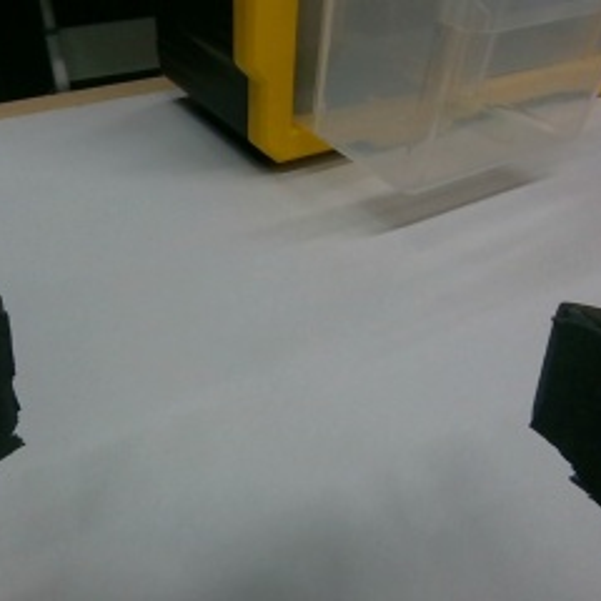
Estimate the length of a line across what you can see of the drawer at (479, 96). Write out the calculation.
Physical size ≈ 13.8 cm
Endpoints: (299, 96), (594, 96)
Size in pixels = 594 - 299 = 295 px
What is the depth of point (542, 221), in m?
0.256
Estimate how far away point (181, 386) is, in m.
0.182
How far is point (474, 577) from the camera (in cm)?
13.2
